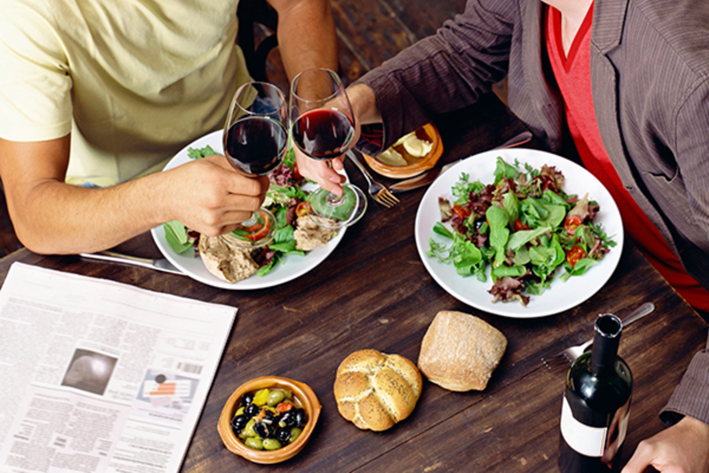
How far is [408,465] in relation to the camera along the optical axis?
1.09m

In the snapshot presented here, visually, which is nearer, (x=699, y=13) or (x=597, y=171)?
(x=699, y=13)

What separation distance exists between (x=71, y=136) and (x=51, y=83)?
232 millimetres

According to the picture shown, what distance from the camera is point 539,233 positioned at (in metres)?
1.24

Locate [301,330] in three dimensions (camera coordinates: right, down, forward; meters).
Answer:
(-0.12, 0.20, 1.27)

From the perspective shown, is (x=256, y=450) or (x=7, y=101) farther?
(x=7, y=101)

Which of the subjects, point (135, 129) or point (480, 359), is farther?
point (135, 129)

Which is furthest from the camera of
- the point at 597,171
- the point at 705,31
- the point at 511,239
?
the point at 597,171

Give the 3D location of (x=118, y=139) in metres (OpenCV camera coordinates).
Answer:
(-0.67, -0.27, 1.65)

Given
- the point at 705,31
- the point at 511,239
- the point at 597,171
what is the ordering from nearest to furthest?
1. the point at 705,31
2. the point at 511,239
3. the point at 597,171

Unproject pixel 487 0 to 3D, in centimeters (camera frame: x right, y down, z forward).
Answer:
(35, -63, 154)

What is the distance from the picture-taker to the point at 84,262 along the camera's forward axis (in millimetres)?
1392

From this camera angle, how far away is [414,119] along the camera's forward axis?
1527 millimetres

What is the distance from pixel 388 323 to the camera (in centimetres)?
126

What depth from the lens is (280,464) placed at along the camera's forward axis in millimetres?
1105

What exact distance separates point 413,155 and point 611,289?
23.0 inches

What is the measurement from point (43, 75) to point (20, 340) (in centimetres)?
60

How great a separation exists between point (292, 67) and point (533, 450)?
132cm

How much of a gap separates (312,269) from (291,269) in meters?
0.06

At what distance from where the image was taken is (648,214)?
132cm

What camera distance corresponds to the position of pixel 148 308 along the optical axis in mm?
1316

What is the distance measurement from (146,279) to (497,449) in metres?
0.86

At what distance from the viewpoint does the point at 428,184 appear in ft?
4.77
